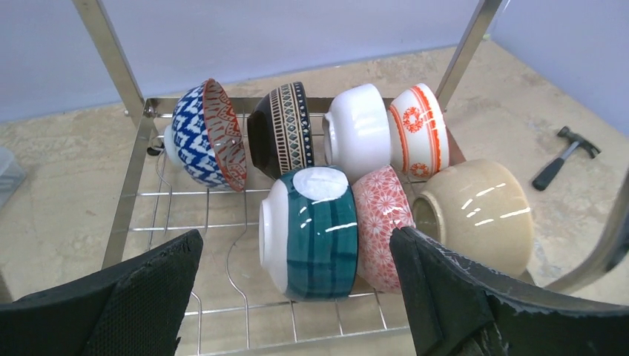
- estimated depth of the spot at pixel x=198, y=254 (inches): 5.6
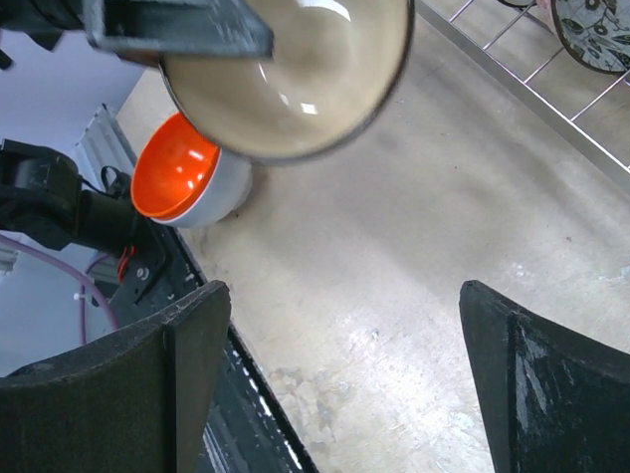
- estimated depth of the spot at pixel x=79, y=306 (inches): 22.1
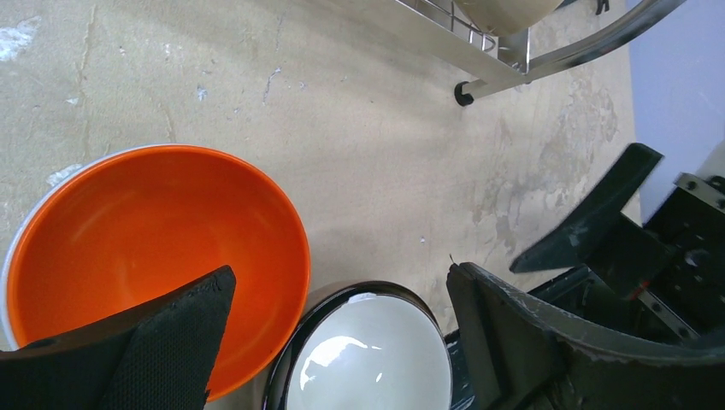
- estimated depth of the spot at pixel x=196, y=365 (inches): 4.3
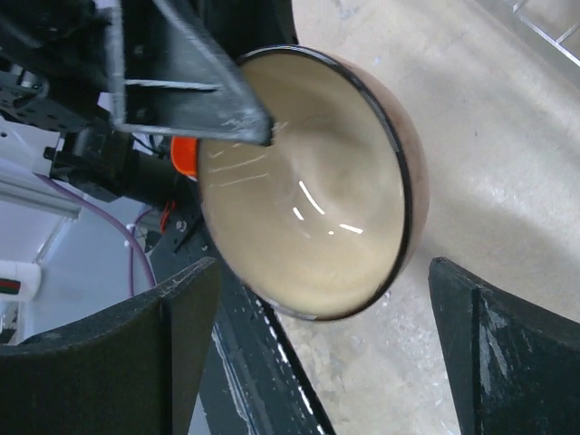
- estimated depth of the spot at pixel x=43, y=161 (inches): 16.7
